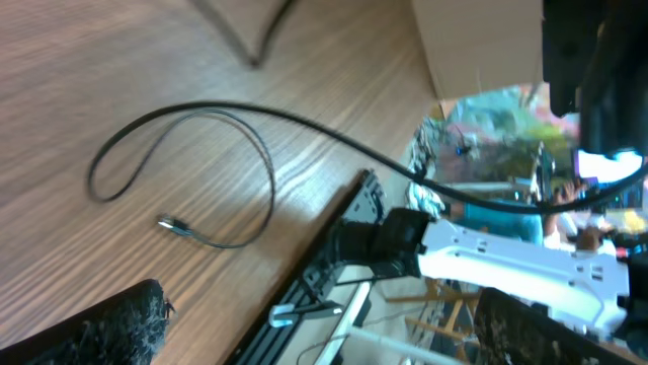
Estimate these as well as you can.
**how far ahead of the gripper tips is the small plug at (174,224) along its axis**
Still 21.9 cm.

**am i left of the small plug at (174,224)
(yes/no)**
no

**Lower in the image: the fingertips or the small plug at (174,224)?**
In the image, the fingertips appear lower than the small plug at (174,224).

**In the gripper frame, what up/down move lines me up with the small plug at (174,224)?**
Go 11.9 cm down.

